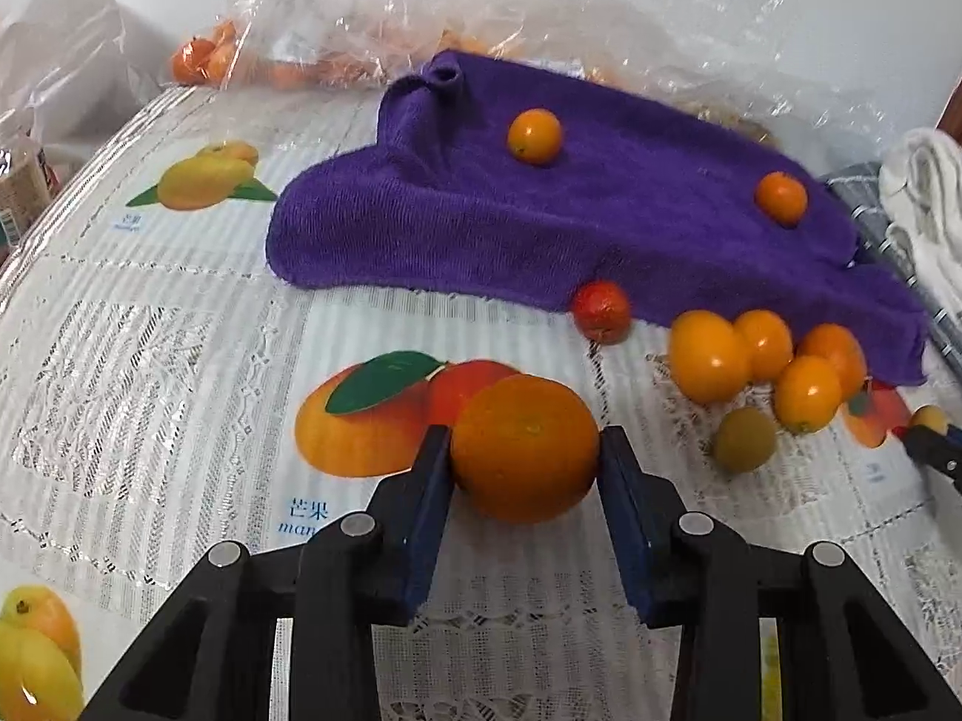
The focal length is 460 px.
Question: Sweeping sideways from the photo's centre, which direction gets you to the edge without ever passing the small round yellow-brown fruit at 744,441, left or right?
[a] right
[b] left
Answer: b

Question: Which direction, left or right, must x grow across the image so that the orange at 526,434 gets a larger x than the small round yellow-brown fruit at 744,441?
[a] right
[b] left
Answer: b

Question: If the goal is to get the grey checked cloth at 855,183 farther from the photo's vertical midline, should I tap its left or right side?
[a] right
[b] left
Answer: b

